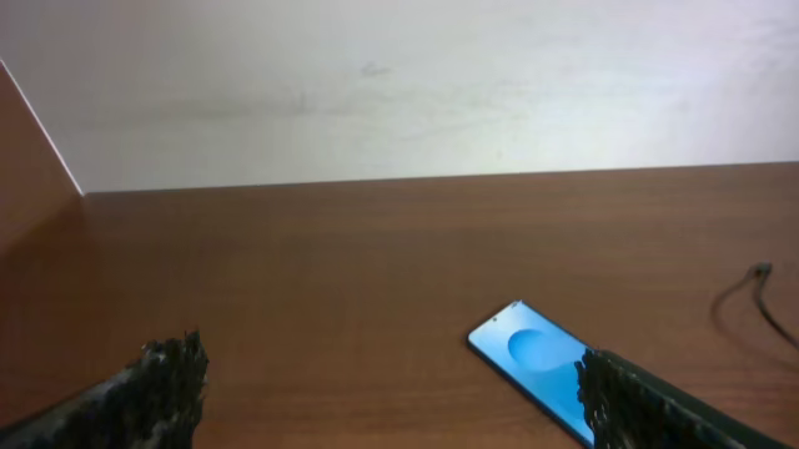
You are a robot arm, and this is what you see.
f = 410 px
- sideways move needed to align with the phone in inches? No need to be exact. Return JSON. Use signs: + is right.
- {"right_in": 4}
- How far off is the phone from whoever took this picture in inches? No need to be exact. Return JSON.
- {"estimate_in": 14}
